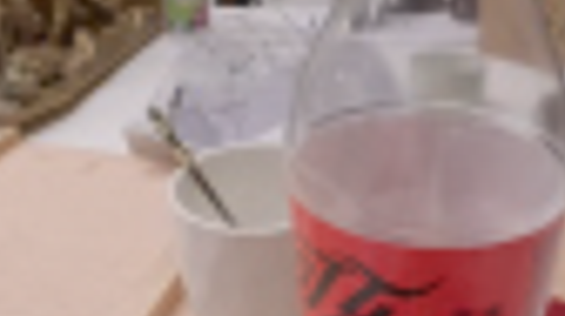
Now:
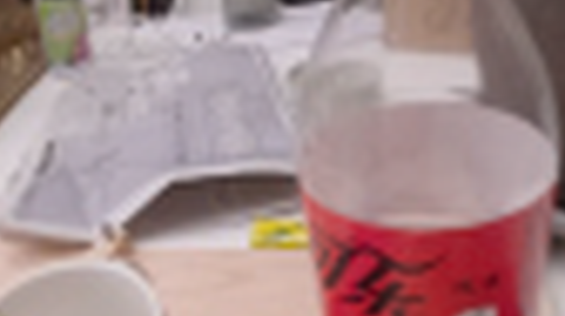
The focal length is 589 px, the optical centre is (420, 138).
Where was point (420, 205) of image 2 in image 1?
moved
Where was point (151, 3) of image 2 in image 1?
out of view
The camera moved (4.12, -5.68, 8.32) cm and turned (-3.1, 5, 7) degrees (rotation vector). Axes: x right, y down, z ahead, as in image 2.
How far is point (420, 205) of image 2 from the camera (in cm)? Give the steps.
Match in image 1: it moved, so can't triangulate
Depth ≈ 12.0 cm
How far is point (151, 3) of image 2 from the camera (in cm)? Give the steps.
Match in image 1: out of view, so can't triangulate
Depth ≈ 227.3 cm
